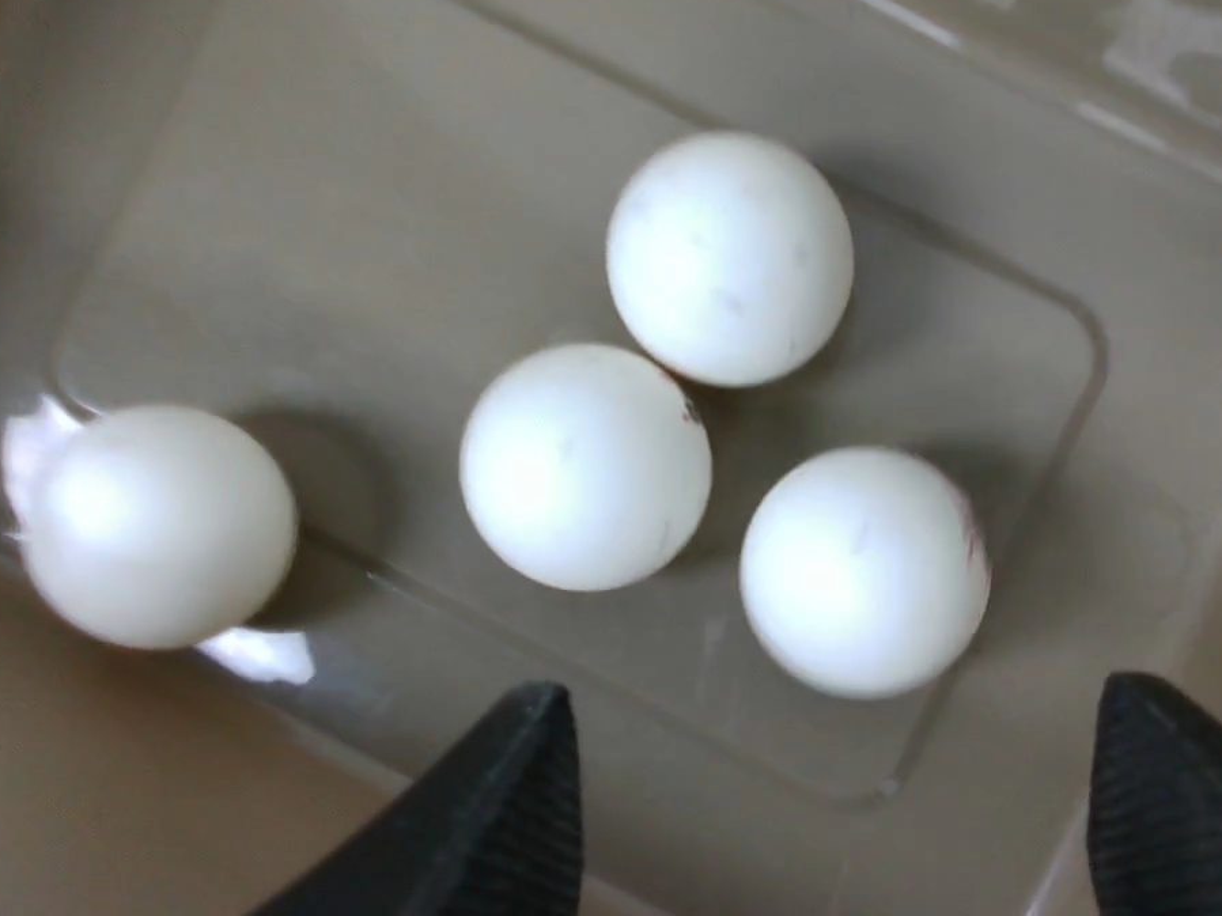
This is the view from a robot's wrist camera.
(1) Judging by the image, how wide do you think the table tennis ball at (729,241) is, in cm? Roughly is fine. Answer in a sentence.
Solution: To fit around the table tennis ball at (729,241), the fingers should spread 4 cm.
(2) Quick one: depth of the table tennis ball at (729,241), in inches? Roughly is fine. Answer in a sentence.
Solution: The camera is separated from the table tennis ball at (729,241) by 7 in.
